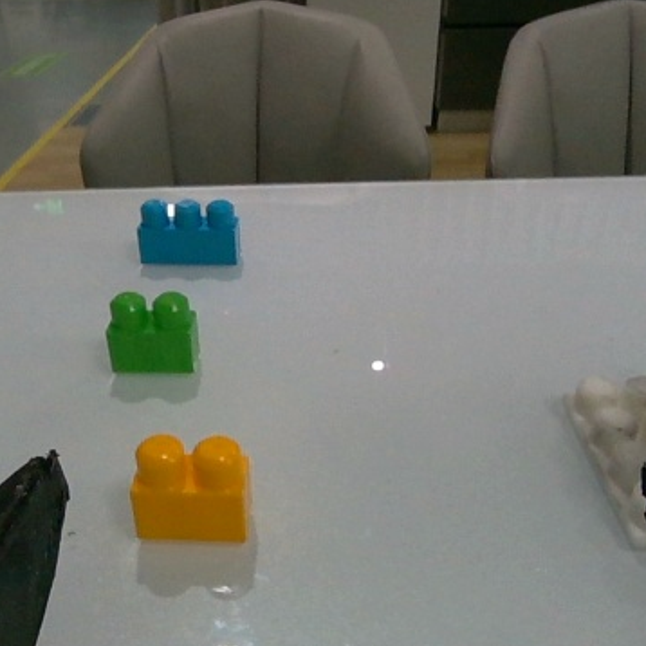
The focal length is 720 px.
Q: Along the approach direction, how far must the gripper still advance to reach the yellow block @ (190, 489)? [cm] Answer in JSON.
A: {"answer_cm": 20.9}
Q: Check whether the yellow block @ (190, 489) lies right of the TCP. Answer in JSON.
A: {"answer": false}
